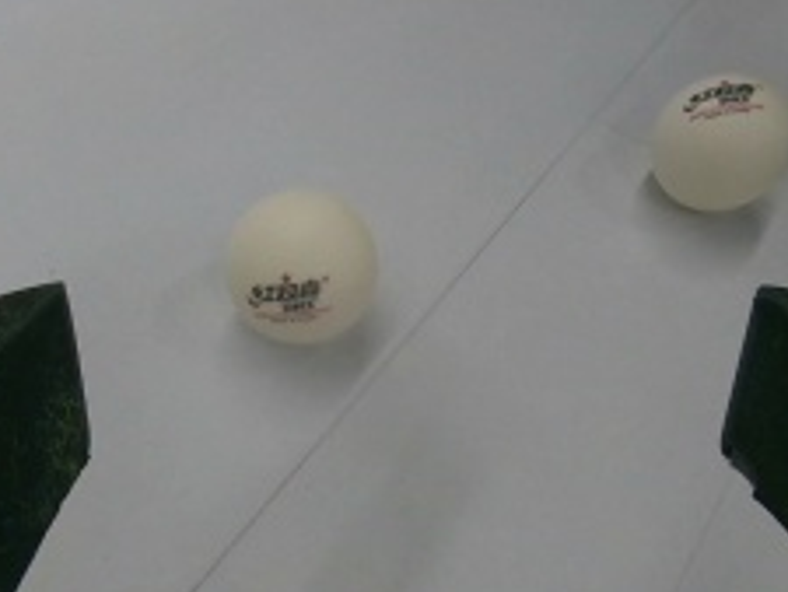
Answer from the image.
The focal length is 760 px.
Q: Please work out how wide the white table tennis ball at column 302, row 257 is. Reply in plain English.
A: 36 millimetres wide.
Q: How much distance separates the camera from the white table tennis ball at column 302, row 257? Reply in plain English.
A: That's 181 millimetres.
